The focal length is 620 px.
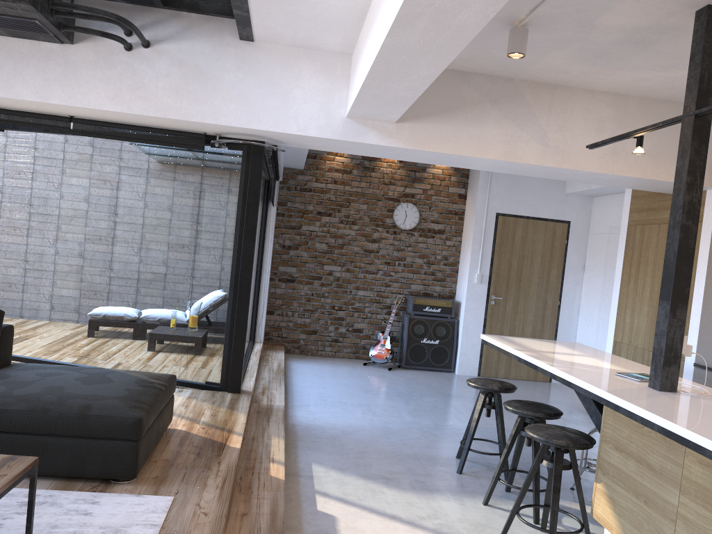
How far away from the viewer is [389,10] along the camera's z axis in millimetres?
2697

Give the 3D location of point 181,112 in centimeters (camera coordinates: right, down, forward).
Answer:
(-123, -116, 437)

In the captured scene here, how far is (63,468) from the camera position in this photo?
297cm

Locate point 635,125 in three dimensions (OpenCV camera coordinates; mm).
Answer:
(2156, -1166, 4761)

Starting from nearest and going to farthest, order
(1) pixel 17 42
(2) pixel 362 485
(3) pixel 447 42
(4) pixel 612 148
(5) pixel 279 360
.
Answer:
(3) pixel 447 42
(2) pixel 362 485
(1) pixel 17 42
(4) pixel 612 148
(5) pixel 279 360

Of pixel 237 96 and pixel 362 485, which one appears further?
pixel 237 96

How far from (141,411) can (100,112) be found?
2.40m

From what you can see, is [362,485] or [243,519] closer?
[243,519]

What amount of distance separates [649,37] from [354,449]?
3314 mm

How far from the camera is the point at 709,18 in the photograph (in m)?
3.08

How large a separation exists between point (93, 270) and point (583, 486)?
4.22 metres

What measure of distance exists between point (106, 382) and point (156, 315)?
1751mm

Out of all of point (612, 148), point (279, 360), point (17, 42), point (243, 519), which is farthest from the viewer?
point (279, 360)

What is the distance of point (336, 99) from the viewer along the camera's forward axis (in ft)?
14.7

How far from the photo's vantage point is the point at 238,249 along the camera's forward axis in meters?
4.98

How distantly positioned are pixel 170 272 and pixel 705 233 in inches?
173

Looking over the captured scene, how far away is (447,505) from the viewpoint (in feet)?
12.1

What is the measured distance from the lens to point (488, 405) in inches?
170

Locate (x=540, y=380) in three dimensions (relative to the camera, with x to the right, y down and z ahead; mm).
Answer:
(2418, 1365, 8075)

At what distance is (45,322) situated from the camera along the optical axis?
5.35m

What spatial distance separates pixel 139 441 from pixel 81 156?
3.14 m

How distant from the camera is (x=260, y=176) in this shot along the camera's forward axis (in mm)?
4948

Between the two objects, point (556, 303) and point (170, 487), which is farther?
point (556, 303)
